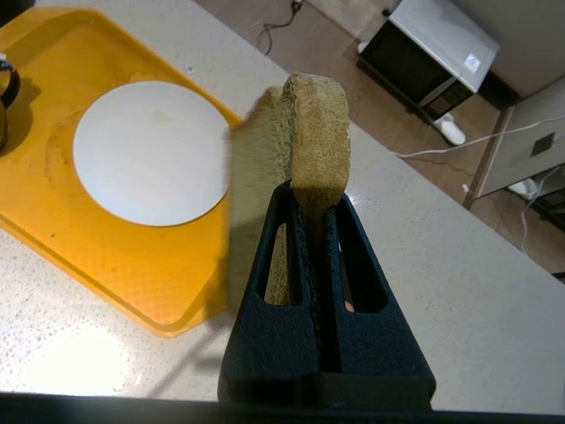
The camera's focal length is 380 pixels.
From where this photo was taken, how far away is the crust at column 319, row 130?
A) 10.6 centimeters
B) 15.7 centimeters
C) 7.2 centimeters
A
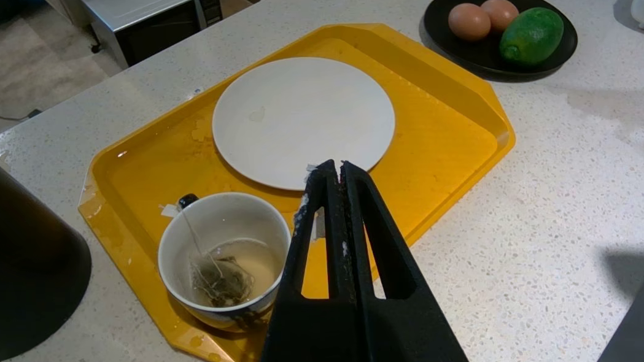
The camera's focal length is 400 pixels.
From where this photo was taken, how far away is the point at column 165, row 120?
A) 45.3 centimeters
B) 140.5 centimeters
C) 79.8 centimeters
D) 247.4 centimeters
A
